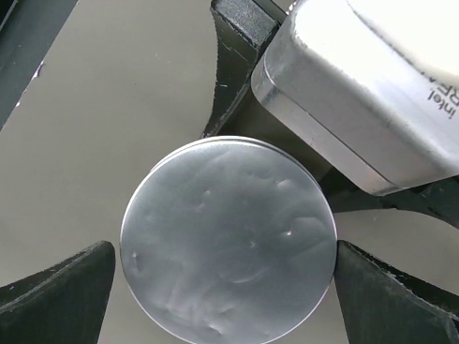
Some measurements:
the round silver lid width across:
8 cm.
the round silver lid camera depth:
14 cm.
